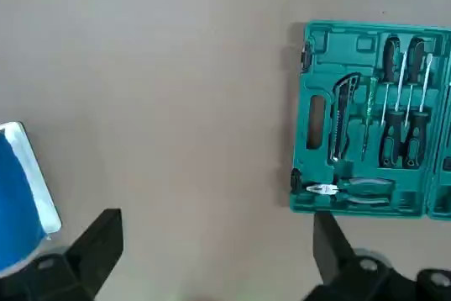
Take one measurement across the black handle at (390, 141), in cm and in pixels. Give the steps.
Actual span ≈ 10.7 cm
Opposite edges: (387, 168), (395, 111)
Apparent span = √((395 − 387)² + (168 − 111)²) = 58 px
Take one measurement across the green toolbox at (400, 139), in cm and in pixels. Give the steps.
Actual span ≈ 35.1 cm
Opposite edges: (396, 215), (407, 25)
Apparent span = √((407 − 396)² + (215 − 25)²) = 190 px
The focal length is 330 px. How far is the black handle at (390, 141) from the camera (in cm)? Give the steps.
Depth = focal length × actual span / apparent span = 330 × 10.7 / 58 = 60.9 cm
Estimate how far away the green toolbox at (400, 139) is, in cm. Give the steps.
Depth = focal length × actual span / apparent span = 330 × 35.1 / 190 = 61.0 cm
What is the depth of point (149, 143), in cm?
62.8
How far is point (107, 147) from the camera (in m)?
0.63
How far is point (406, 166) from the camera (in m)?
0.60
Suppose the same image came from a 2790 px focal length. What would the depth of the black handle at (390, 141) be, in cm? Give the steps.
Depth = focal length × actual span / apparent span = 2790 × 10.7 / 58 = 514.7 cm
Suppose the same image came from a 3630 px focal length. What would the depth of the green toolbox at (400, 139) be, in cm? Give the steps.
Depth = focal length × actual span / apparent span = 3630 × 35.1 / 190 = 670.6 cm
